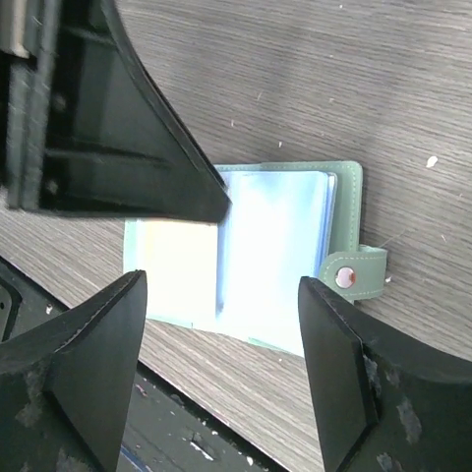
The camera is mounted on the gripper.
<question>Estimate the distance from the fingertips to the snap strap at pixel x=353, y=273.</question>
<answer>7.8 centimeters</answer>
